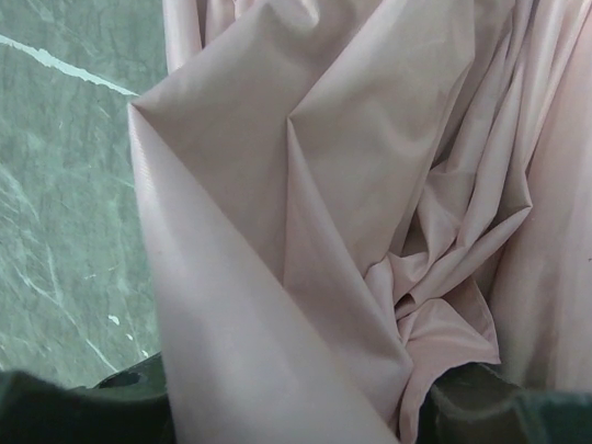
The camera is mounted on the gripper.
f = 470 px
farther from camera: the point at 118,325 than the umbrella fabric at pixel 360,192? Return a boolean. true
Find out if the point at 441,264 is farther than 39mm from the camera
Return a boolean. true
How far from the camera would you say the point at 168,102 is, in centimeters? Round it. Somewhere near 7cm.
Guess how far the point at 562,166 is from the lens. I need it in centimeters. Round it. Estimated at 9cm.
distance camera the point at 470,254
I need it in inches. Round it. Its depth is about 4in.
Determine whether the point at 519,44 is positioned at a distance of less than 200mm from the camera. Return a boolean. true
